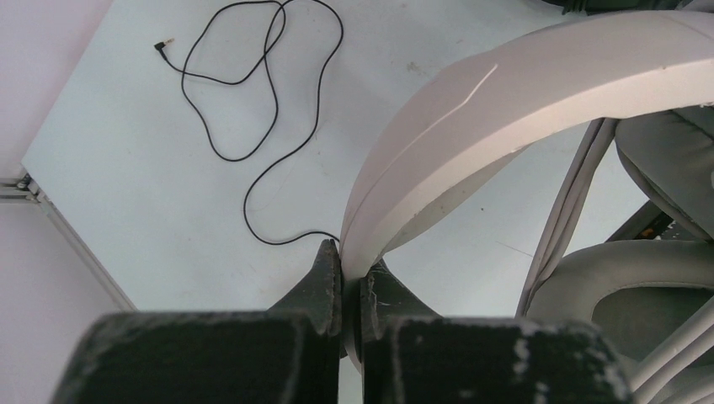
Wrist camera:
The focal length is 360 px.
**Question:** please estimate depth for the surface at x=29, y=376
Measure in cm. Digits only.
**Answer:** 44.2

**Question:** I want to know how far the surface at x=548, y=60 is from the camera. Measure in cm. Digits only.
**Answer:** 8.3

**Question:** Need depth of the surface at x=688, y=272 from the camera. Measure in cm. Digits only.
**Answer:** 15.0

**Question:** Say how far the surface at x=98, y=317 is from the surface at x=29, y=376. Measure in cm. Digits only.
**Answer:** 11.8

**Question:** camera-to-surface at x=157, y=41 minus camera-to-surface at x=653, y=333 in cm? Digits only.
**Answer:** 36.2

**Question:** Measure how far the surface at x=548, y=60 and the surface at x=688, y=272 are from each other. Measure in cm. Digits only.
**Answer:** 13.0

**Question:** Going by depth from the camera, is the surface at x=351, y=35 the nearer one relative to the surface at x=98, y=317?
**Answer:** yep

**Question:** Length of the straight line joining the surface at x=351, y=35 and the surface at x=157, y=41 in cm? Digits only.
**Answer:** 29.3

